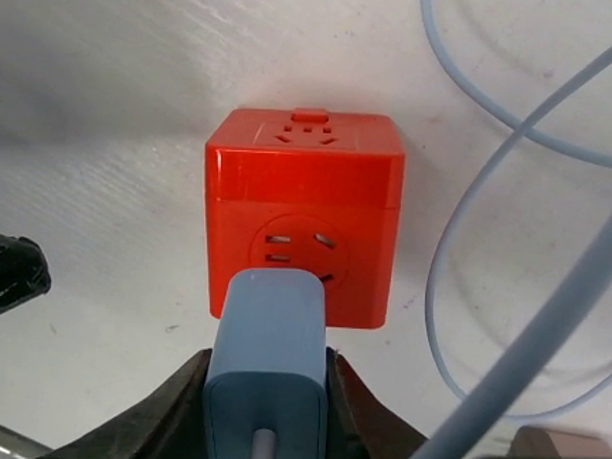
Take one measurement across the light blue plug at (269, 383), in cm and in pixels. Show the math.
Actual size ≈ 2.5 cm
Edges: (206, 383), (325, 383)
Size in pixels = 325 - 206 = 119 px
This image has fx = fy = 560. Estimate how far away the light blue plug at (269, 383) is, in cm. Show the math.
Distance from the camera = focal length · actual size / size in pixels = 560 · 2.5 / 119 = 11.8 cm
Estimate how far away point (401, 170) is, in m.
0.161
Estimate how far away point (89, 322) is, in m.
0.262
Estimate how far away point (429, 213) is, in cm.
22.5
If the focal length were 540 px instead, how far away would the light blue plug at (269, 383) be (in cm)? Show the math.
Distance from the camera = focal length · actual size / size in pixels = 540 · 2.5 / 119 = 11.3 cm
